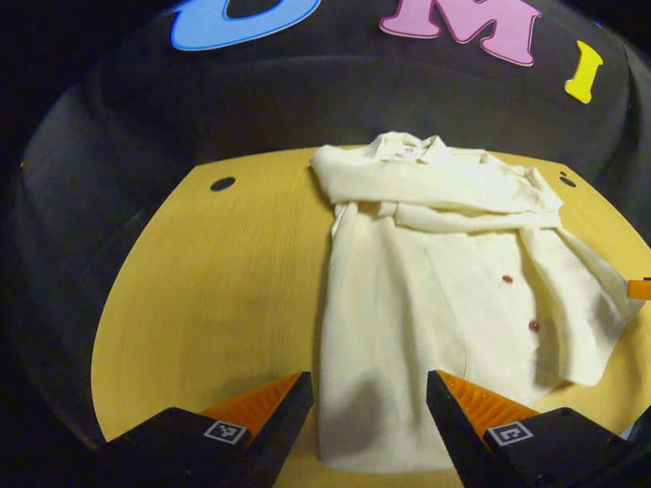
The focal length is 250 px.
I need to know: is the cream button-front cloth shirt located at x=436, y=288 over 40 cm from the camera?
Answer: no
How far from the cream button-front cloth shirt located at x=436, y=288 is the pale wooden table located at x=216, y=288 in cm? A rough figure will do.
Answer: 24 cm
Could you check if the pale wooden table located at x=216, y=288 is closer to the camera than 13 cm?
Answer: no
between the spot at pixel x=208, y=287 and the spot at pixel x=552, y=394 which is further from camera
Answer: the spot at pixel x=208, y=287
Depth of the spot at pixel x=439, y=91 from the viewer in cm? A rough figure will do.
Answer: 39 cm
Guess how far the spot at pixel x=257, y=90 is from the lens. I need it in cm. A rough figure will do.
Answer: 40 cm
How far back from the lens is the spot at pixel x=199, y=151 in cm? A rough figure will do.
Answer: 53 cm
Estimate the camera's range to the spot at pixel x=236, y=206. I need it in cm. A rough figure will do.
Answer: 39 cm
